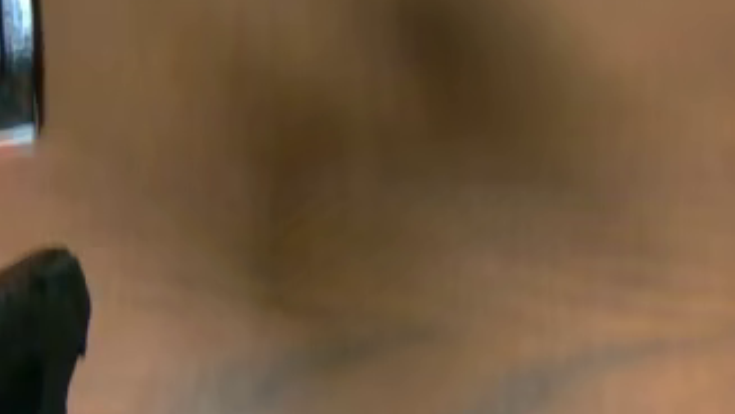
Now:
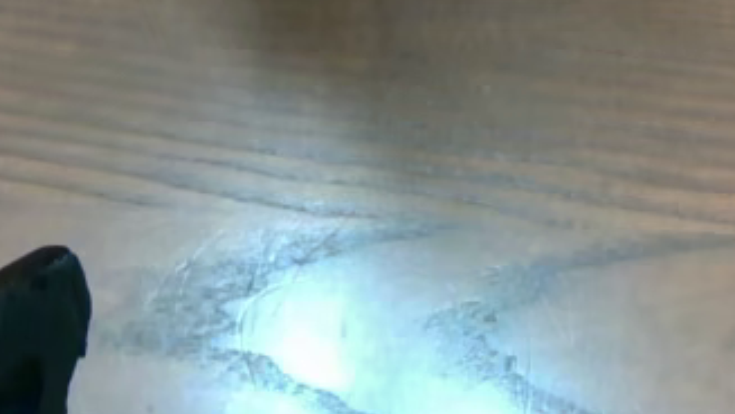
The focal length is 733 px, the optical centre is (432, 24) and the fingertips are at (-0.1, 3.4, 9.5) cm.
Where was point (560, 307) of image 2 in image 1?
[559, 408]
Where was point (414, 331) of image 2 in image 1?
out of view
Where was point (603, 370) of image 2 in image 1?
out of view
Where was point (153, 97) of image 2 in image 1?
[180, 212]
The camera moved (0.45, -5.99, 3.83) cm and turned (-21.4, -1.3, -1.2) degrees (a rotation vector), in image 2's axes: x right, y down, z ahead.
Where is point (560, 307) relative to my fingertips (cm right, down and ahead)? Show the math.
In image 1: (559, 408)
Lens distortion: small
Without the rotation = (559, 408) rotated by (21.4, 1.3, 1.2) degrees = (557, 107)
Disparity in y = 107 - 307 = -200 px
Pixels from centre = 107 - 24 = 83 px
Depth = (focal length * move down - pixels from centre * move ahead) / disparity = (733 * (-5.99) - 83 * 3.83) / (-200) = (-4390.67 - 317.89) / (-200) = -4708.56 / (-200) = 23.5 cm
Right of the camera = (x - centre x) * depth / focal length = (560 - 432) * 23.5 / 733 = 4.1 cm
Down from the camera = (y - centre y) * depth / focal length = (307 - 24) * 23.5 / 733 = 9.1 cm
From the fingertips = (right, down, depth) - fingertips = (4.1, 9.1, 23.5) - (-0.1, 3.4, 9.5) = (4.2, 5.7, 14.0) cm
If I closed now, would that point be between the fingertips? no
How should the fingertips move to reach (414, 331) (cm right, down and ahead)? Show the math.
In image 1: out of view, so can't triangulate
Depth ≈ 23.9 cm
Right of the camera = (x - centre x) * depth / focal length = (414 - 432) * 23.9 / 733 = -0.6 cm
Down from the camera = (y - centre y) * depth / focal length = (331 - 24) * 23.9 / 733 = 10.0 cm
From the fingertips = (right, down, depth) - fingertips = (-0.6, 10.0, 23.9) - (-0.1, 3.4, 9.5) = (-0.5, 6.6, 14.4) cm
If I closed now, would that point be between the fingertips? no
